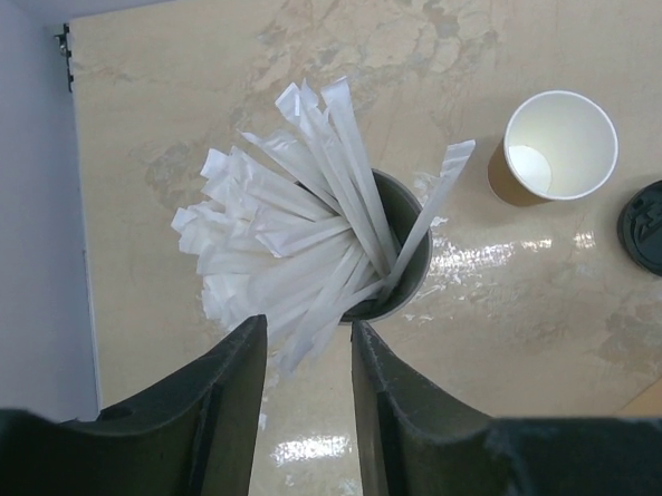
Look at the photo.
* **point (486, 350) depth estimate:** 41.4 cm
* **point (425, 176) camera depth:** 43.5 cm
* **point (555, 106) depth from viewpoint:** 35.6 cm
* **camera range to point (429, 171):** 43.6 cm
